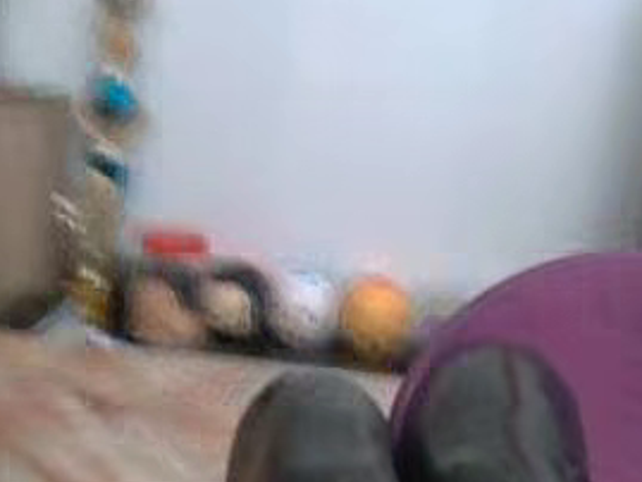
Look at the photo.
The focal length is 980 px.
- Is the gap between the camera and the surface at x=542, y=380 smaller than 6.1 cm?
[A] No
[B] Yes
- [A] No
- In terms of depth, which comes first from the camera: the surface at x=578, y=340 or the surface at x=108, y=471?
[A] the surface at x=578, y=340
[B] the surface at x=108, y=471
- [A] the surface at x=578, y=340
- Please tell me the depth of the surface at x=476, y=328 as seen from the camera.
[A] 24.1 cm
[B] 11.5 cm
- [B] 11.5 cm
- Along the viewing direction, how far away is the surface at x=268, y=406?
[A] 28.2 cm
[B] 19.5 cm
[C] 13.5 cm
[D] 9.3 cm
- [D] 9.3 cm
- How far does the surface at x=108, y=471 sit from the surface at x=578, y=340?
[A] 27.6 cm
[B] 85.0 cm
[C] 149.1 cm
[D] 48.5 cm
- [D] 48.5 cm
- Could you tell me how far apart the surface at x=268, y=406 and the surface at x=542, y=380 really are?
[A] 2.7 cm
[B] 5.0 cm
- [A] 2.7 cm
